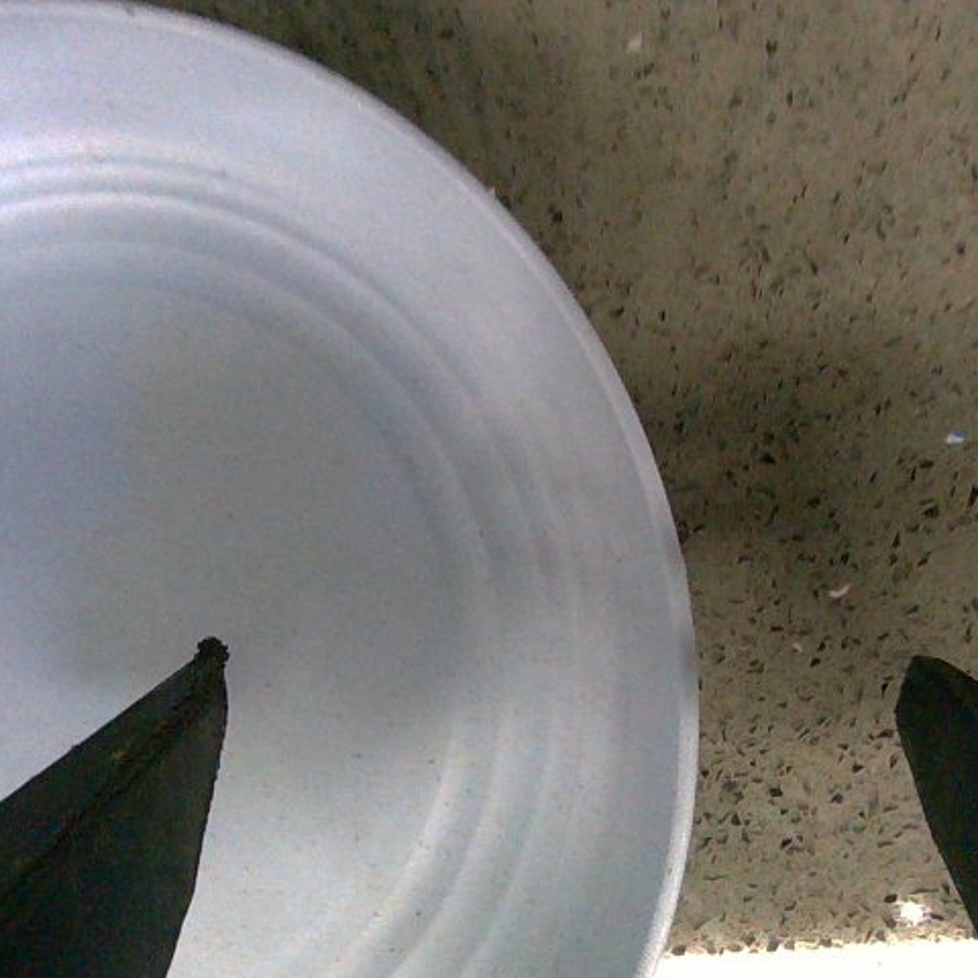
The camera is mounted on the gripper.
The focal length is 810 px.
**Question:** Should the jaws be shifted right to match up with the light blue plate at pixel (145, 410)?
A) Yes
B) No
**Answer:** B

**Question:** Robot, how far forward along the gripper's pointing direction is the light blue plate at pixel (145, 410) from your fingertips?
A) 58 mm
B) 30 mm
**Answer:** A

